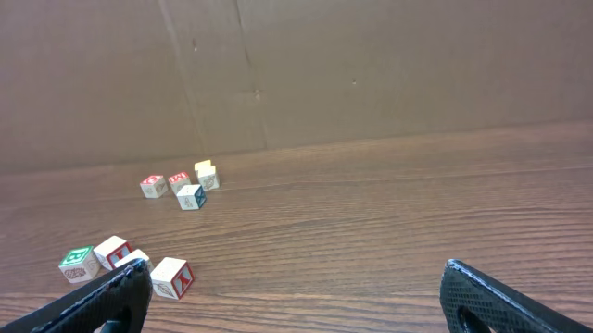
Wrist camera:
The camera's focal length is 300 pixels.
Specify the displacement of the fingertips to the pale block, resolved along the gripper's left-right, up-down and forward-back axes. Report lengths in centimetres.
left 12.8, down 16.7, forward 16.5

